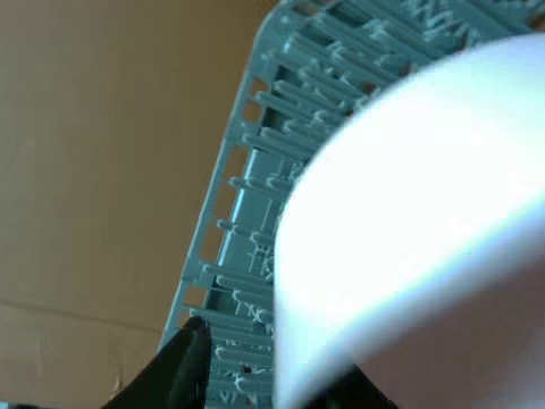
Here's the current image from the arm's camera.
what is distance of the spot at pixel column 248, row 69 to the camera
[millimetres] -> Approximately 479 millimetres.
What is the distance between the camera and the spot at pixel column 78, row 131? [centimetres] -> Approximately 55.4 centimetres.
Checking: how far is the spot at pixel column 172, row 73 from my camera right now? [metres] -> Approximately 0.610 metres.
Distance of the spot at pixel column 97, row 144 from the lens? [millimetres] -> Approximately 566 millimetres.
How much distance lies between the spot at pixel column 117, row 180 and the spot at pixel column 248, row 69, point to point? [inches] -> Approximately 10.8 inches.
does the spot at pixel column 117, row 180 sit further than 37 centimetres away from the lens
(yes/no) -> Yes.
